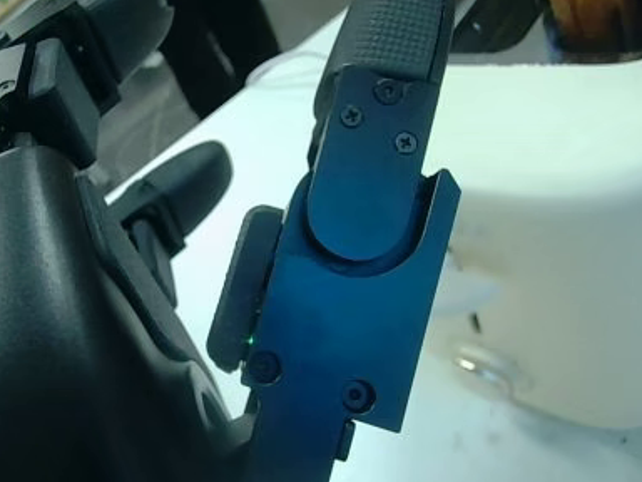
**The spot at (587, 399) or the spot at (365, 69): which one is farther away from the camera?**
the spot at (587, 399)

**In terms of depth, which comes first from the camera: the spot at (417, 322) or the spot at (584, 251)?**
the spot at (417, 322)

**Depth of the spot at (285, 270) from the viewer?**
approx. 8.6 centimeters

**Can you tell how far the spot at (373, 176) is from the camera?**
approx. 8.9 centimeters

